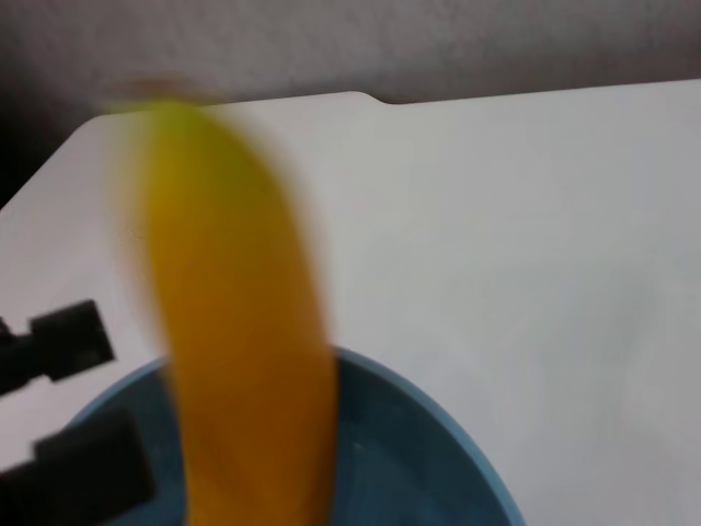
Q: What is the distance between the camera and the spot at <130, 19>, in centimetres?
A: Its depth is about 67 centimetres.
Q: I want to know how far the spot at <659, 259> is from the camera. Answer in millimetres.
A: Roughly 347 millimetres from the viewpoint.
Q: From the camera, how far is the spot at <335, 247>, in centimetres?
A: About 47 centimetres from the camera.
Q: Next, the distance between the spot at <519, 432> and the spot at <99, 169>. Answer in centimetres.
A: Estimated: 59 centimetres.
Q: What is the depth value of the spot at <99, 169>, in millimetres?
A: Close to 735 millimetres.
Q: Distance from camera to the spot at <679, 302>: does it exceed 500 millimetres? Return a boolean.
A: False
